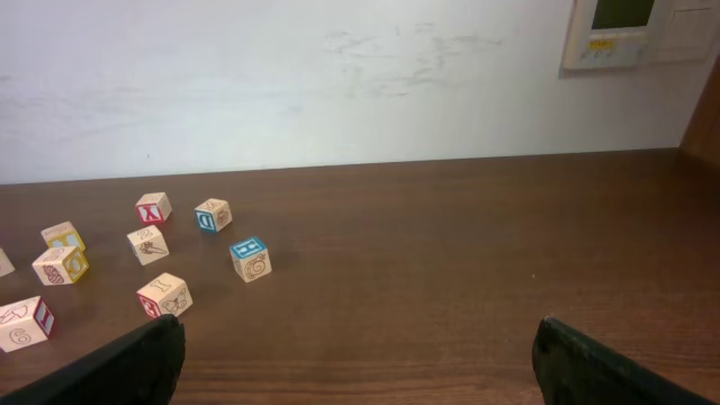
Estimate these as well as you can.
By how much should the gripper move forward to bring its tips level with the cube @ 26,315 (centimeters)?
16.6
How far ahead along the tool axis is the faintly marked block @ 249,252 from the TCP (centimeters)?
24.1
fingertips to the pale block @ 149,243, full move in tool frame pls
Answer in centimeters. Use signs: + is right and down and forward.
(-23.3, 13.9, 27.5)
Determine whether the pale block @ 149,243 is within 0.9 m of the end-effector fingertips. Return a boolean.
True
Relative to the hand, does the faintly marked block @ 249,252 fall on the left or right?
left
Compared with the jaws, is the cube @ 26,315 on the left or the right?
left
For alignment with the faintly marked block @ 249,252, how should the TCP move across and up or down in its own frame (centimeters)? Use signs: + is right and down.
(-11.0, 12.9)
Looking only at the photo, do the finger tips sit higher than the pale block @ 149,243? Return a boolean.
False
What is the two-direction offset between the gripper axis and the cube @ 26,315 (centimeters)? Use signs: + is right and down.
(-28.2, 14.5)
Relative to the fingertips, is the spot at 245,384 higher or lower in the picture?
Lower
